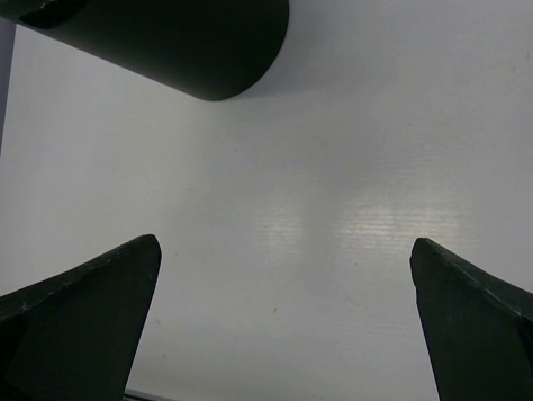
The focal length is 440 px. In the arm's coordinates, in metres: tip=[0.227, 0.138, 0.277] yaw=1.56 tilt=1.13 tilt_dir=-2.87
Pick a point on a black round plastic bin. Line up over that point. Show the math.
Black round plastic bin: pixel (181, 3)
Going straight down, the gripper lands at: (453, 264)
Error right in the image ≈ -0.170 m
Error up in the image ≈ 0.207 m
Image right, in the arm's axes = (cos(yaw), sin(yaw)) = (cos(1.56), sin(1.56)) = (0.011, 1.000)
Image up, in the arm's axes = (-sin(yaw), cos(yaw)) = (-1.000, 0.011)
Move = error right × image right + error up × image up = -0.170 × (0.011, 1.000) + 0.207 × (-1.000, 0.011) = (-0.209, -0.168) m
New position = tip + move = (0.227, 0.138) + (-0.209, -0.168) = (0.018, -0.030) m
Length of the move = √((-0.209)² + (-0.168)²) = 0.268 m
Lined up already (within 0.02 m)? 0.268 ≥ 0.02, so no
